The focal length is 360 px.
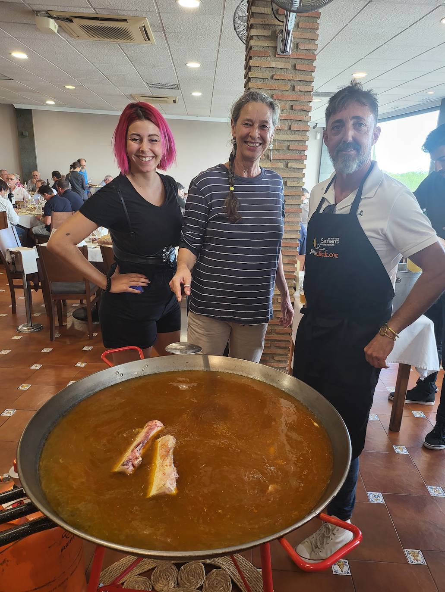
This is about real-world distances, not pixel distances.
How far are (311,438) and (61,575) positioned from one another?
100cm

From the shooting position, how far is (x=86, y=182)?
34.9 ft

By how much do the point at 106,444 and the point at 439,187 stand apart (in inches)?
115

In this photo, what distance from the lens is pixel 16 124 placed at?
12188 mm

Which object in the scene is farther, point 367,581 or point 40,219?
point 40,219

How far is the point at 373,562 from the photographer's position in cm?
168

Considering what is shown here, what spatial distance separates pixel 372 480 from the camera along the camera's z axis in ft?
7.16

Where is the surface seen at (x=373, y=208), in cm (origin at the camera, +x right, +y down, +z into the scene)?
(57, -33, 138)

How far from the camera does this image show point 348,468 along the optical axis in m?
0.88

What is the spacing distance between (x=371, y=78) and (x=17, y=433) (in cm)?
774

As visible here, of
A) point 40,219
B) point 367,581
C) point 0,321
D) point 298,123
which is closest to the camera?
point 367,581

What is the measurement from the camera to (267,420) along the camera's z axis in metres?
1.19

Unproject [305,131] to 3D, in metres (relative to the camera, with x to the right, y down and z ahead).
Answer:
(0.70, -1.39, 3.06)

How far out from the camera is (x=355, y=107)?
1416 millimetres

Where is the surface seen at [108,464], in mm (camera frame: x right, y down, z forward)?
(-313, 461, 999)

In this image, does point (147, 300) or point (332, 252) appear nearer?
point (332, 252)

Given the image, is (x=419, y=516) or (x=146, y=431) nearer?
(x=146, y=431)

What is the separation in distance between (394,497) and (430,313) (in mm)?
1464

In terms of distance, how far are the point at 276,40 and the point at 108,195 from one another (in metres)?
2.13

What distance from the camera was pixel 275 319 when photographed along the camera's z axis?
10.6ft

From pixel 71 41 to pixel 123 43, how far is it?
778mm

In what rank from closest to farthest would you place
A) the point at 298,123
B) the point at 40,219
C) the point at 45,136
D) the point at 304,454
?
the point at 304,454 → the point at 298,123 → the point at 40,219 → the point at 45,136

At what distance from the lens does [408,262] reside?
2730 millimetres
